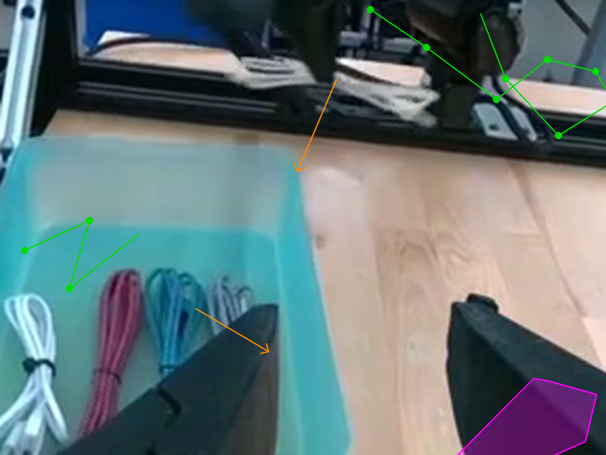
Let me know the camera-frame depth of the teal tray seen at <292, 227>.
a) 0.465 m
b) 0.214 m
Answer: a
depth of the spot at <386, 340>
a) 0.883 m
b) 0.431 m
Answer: b
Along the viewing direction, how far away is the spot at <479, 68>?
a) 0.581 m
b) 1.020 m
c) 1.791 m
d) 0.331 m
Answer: a
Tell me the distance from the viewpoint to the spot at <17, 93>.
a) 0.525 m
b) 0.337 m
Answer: a
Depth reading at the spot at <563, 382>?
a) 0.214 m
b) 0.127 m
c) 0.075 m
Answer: c
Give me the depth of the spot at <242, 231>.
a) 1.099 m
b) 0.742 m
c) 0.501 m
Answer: c
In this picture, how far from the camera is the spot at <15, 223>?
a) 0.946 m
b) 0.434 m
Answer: b
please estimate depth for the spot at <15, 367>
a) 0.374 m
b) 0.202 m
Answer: a
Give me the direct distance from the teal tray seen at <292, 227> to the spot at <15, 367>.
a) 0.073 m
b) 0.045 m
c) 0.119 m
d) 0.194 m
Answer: d
